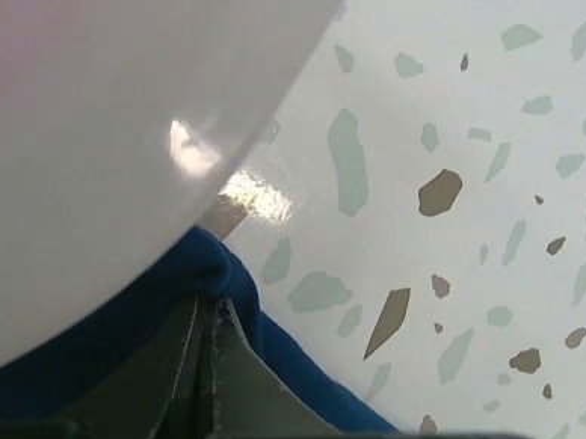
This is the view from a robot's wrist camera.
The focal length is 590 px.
| the spot at column 585, row 287 vs the spot at column 453, row 172 depth delta (cm) | 5.3 |
| camera depth of the spot at column 94, row 181 (cm) | 13.6 |
| depth order the spot at column 539, row 245 vs the spot at column 163, row 243 - farther | spot at column 539, row 245 |
